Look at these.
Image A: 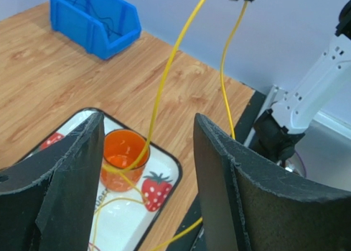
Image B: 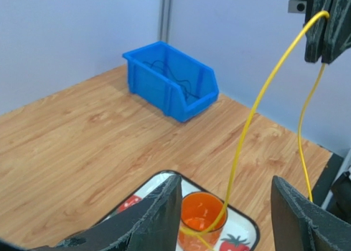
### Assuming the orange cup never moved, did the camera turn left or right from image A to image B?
left

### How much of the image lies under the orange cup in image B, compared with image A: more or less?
less

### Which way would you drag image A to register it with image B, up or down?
down

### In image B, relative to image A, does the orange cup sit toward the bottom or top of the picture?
bottom

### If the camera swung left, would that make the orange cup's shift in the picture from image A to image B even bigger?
yes

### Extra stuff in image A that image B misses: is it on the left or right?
right

